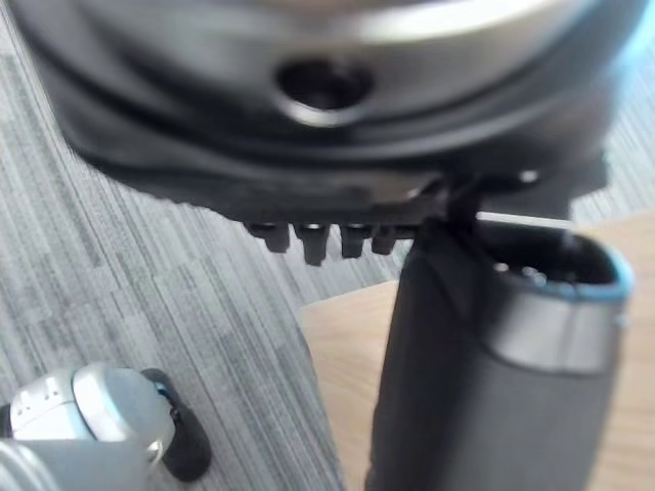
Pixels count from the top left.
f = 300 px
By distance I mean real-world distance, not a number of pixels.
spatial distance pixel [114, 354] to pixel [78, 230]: 8.2 in
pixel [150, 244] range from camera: 20.6 in
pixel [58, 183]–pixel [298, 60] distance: 25.6 in
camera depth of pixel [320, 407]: 22.9 in
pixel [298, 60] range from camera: 1.6 in
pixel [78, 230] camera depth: 19.3 in
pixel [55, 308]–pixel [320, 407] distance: 18.2 in
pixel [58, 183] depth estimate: 19.3 in
